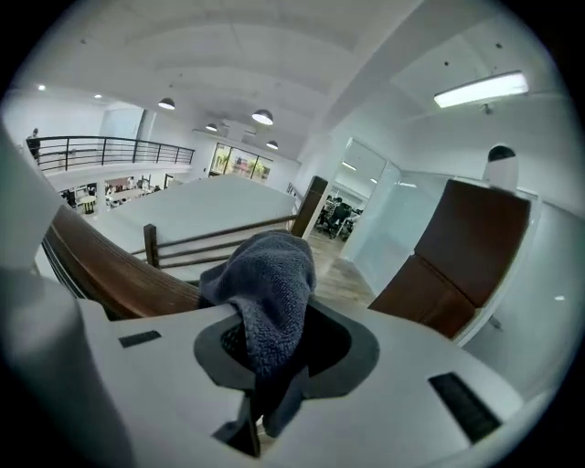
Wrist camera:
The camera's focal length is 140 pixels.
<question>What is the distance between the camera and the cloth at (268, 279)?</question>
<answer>0.08m</answer>
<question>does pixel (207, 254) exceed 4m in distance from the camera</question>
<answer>no</answer>
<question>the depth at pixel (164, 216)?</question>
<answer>1.53m</answer>
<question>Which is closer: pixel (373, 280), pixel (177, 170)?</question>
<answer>pixel (373, 280)</answer>
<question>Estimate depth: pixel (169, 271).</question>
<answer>1.68m</answer>
